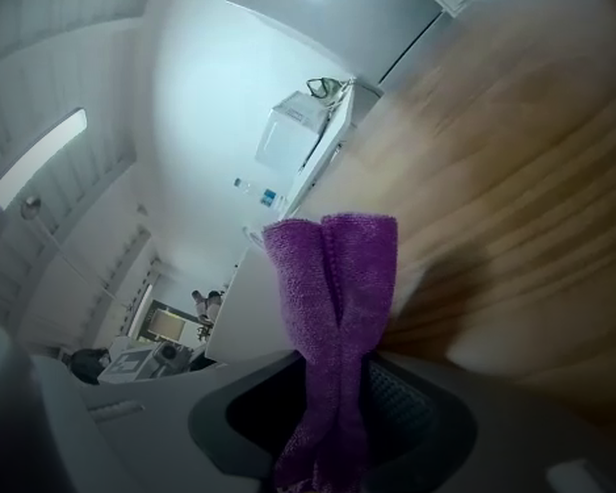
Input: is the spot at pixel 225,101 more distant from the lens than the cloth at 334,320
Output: yes
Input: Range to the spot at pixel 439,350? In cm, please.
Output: ~7.4 cm
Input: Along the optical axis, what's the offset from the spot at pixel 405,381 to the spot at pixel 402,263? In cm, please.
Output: ~6.5 cm
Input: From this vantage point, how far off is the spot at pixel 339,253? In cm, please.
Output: ~9.2 cm
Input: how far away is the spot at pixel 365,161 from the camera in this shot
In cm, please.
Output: ~27.7 cm
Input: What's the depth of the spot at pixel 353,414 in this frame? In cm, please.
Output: ~8.0 cm
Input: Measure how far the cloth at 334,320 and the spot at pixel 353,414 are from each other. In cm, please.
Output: ~5.3 cm
